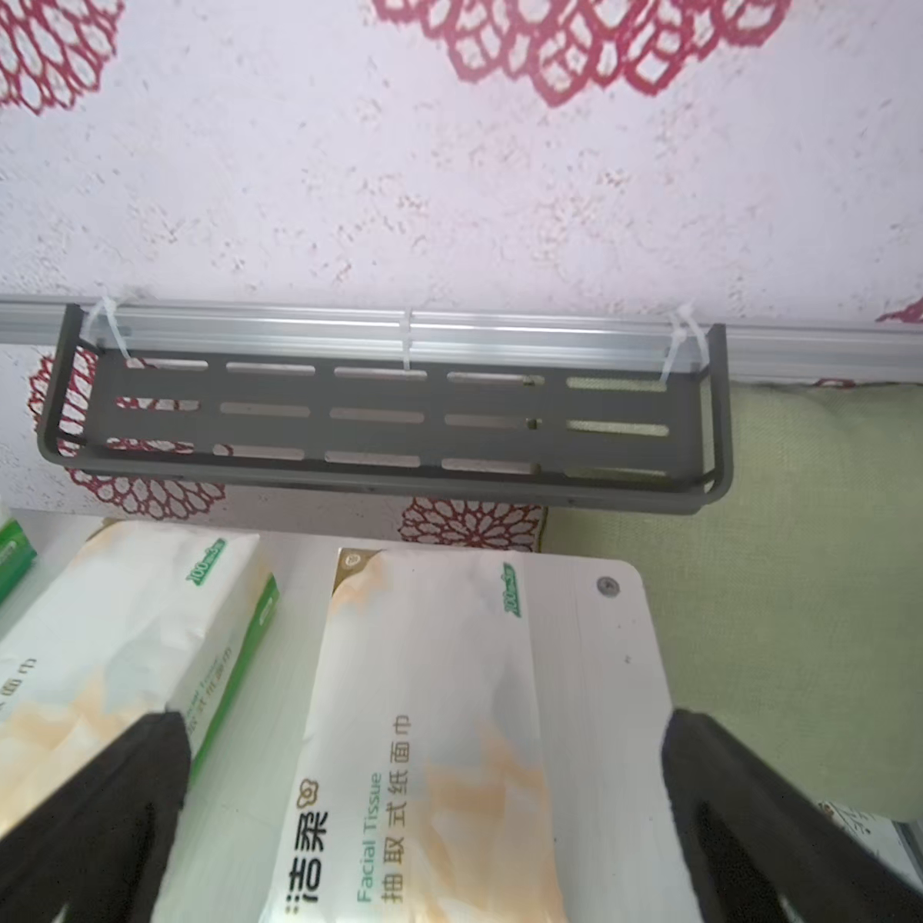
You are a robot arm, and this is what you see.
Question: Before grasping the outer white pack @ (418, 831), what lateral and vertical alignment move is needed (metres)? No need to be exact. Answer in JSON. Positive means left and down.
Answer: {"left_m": 0.00, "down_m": 0.08}

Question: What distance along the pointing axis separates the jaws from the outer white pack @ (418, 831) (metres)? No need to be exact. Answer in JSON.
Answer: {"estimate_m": 0.03}

